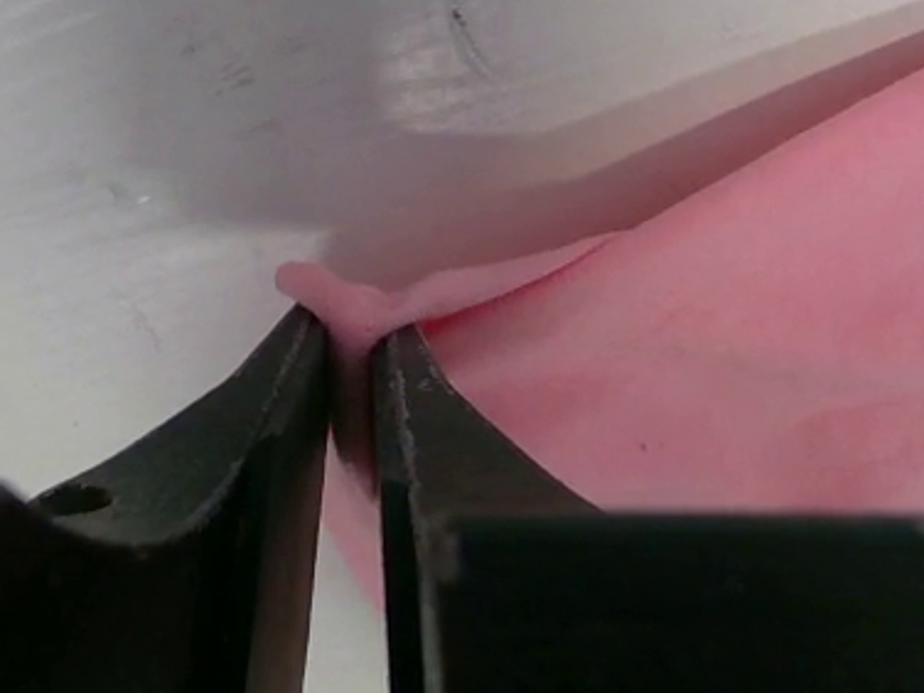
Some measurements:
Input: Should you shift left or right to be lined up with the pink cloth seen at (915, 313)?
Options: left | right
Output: right
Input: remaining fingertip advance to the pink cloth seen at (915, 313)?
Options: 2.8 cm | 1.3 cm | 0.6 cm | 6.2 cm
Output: 2.8 cm
